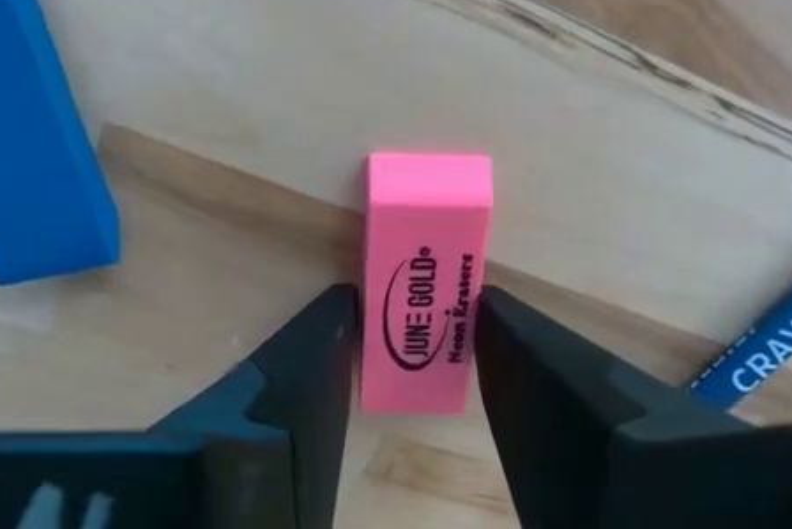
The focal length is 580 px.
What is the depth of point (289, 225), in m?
0.09
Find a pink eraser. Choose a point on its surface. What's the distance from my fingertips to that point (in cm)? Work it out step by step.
Where the fingertips would meet: at (419, 311), depth ≈ 10.9 cm
Pink eraser: at (426, 285), depth ≈ 9.4 cm
Forward = object depth − fingertip depth = 9.4 − 10.9 = -1.5 cm
Right of the fingertips ≈ 0.0 cm
Down from the fingertips ≈ -0.7 cm
Straight-line distance = √(forward² + right² + down²) = √((-1.5)² + 0.0² + (-0.7)²) = 1.7 cm
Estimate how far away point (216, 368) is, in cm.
10.3
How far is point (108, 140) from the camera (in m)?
0.09
